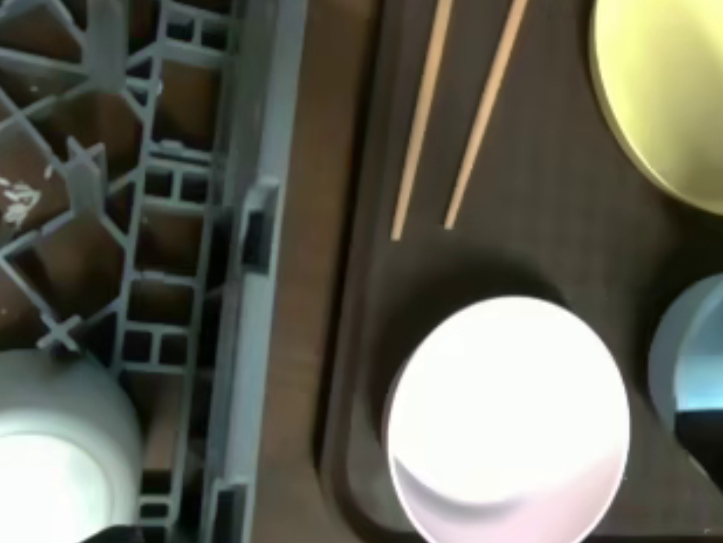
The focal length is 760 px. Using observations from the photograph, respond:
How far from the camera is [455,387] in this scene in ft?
1.188

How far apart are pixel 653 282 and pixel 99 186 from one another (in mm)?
288

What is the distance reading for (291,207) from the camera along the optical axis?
35.9 centimetres

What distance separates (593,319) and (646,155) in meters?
0.100

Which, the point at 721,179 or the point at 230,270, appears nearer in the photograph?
the point at 230,270

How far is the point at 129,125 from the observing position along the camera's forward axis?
334mm

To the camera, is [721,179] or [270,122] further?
[721,179]

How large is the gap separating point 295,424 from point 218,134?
0.130 metres

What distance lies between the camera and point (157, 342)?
1.063 ft

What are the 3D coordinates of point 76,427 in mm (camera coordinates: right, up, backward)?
(-80, -45, -234)

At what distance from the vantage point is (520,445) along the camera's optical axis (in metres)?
0.369

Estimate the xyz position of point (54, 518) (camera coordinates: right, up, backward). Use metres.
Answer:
(-0.084, -0.069, -0.228)

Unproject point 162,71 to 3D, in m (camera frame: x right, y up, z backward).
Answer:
(-0.081, 0.084, -0.341)

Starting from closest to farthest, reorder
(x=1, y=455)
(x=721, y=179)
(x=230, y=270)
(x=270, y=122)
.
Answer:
(x=1, y=455) → (x=270, y=122) → (x=230, y=270) → (x=721, y=179)

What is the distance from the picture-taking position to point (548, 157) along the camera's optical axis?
15.63 inches

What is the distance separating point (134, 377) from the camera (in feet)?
1.067

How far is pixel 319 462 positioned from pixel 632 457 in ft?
0.567

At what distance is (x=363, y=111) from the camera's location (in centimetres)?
37.2

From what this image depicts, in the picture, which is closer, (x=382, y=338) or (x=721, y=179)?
(x=382, y=338)

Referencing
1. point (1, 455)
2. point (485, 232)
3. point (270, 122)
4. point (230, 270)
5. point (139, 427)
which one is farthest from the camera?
point (485, 232)

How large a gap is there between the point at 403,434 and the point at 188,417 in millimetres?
91

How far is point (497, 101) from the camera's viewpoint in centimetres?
39.2

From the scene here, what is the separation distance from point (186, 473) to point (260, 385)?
0.098 meters
